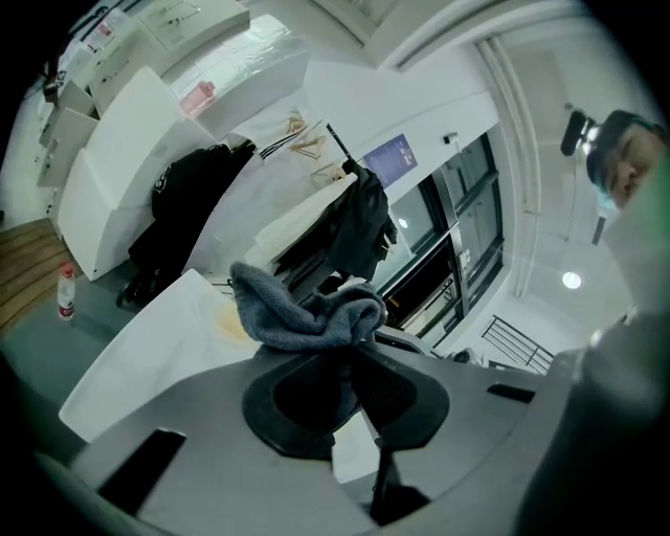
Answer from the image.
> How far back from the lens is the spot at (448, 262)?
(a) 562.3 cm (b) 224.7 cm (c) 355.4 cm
b
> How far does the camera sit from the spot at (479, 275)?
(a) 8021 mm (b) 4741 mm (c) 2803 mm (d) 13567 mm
c
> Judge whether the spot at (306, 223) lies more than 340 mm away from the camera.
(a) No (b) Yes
b
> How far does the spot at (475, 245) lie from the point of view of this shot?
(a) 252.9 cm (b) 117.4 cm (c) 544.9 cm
a
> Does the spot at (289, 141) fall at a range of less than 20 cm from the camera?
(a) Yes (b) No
b
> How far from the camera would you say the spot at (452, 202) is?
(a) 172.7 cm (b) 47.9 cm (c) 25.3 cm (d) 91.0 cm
a
